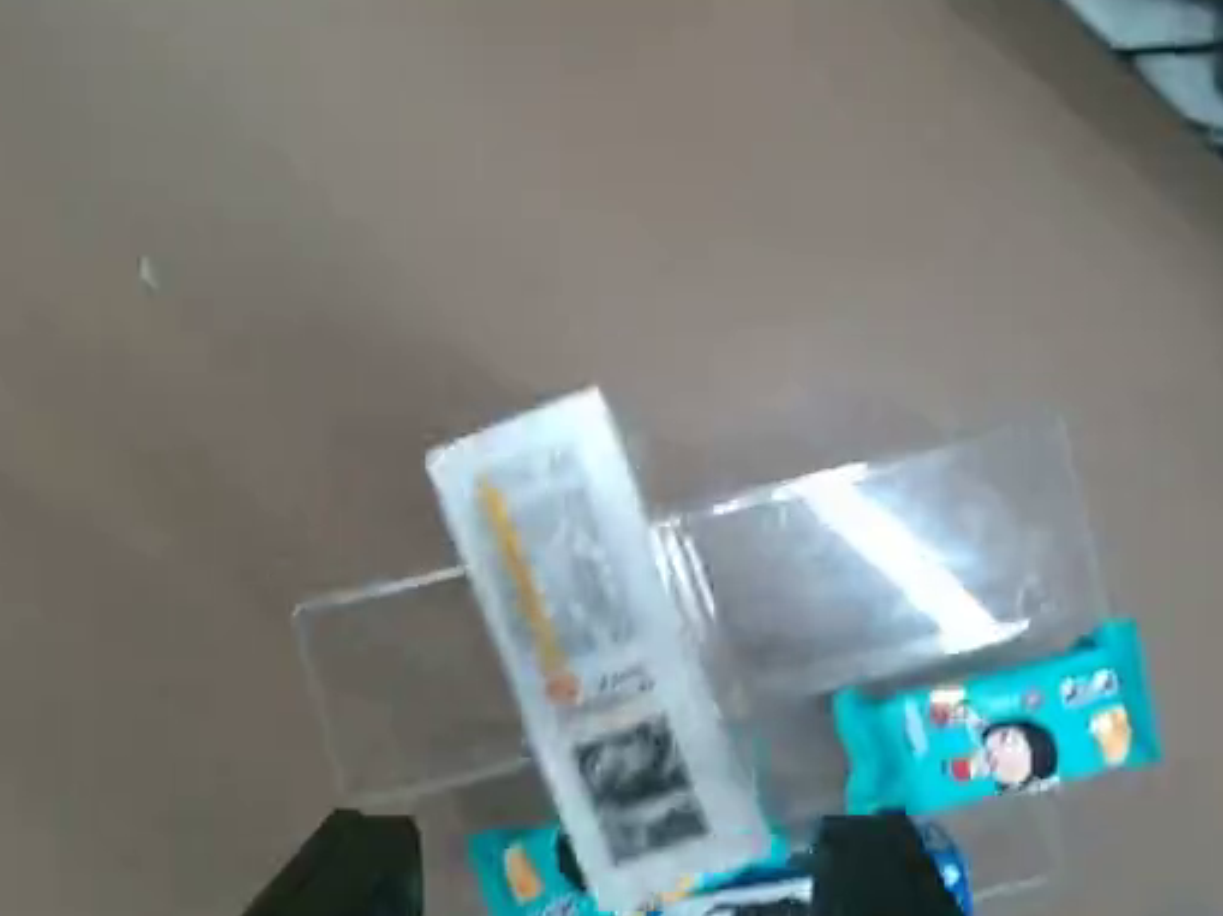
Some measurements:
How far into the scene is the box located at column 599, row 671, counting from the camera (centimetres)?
17.7 centimetres.

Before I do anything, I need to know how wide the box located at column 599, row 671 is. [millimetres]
35 millimetres.

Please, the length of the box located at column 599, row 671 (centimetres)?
9.5 centimetres.

